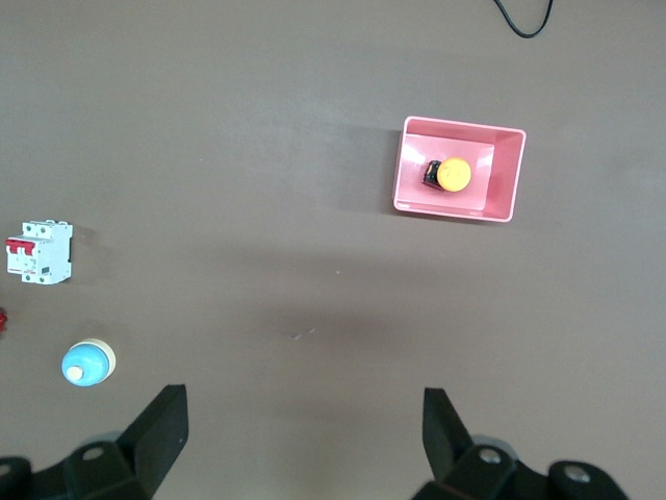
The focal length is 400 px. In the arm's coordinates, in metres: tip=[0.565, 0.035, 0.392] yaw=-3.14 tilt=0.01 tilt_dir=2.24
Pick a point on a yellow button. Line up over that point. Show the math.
Yellow button: at (454, 172)
Where the gripper would land: (323, 260)
Gap right in the picture ≈ 0.153 m
Gap up in the picture ≈ 0.112 m
Picture right, in the arm's axes = (cos(yaw), sin(yaw)) = (cos(-3.14), sin(-3.14)) = (-1.000, -0.002)
Picture up, in the arm's axes = (-sin(yaw), cos(yaw)) = (0.002, -1.000)
Move = gap right * picture right + gap up * picture up = 0.153 * (-1.000, -0.002) + 0.112 * (0.002, -1.000) = (-0.153, -0.112) m
Target = tip + move = (0.565, 0.035) + (-0.153, -0.112) = (0.412, -0.077) m
Length of the move = sqrt((-0.153)^2 + (-0.112)^2) = 0.190 m
Lined up before the move (within 0.02 m)? 0.190 >= 0.02, so no
